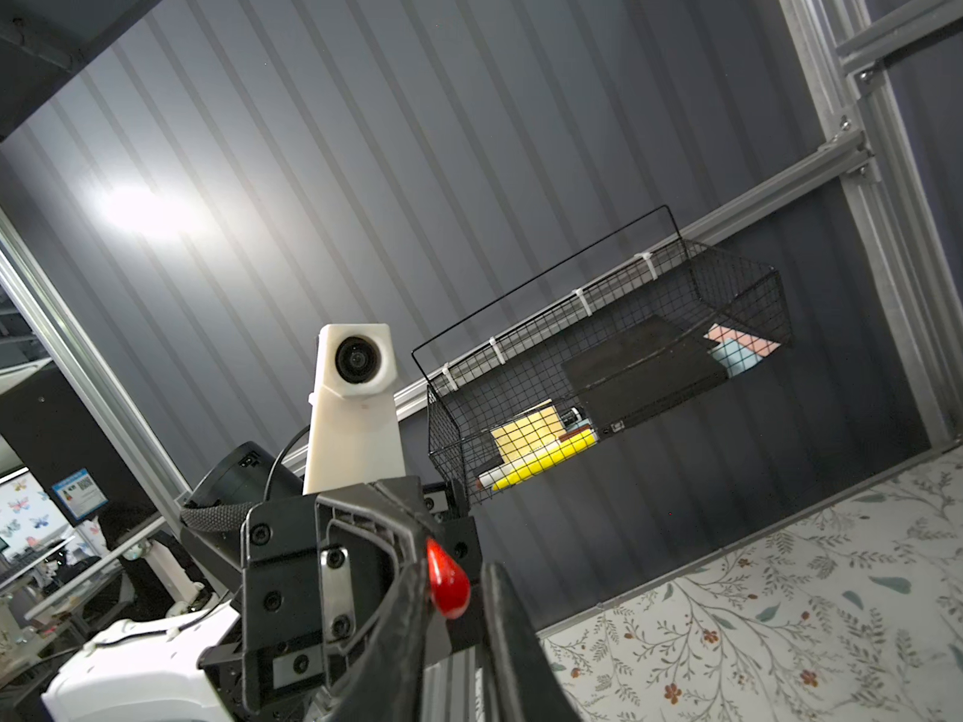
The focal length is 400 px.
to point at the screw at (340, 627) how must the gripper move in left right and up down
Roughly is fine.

39 mm to the left / 47 mm down

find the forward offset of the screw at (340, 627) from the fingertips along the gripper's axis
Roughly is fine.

19 mm

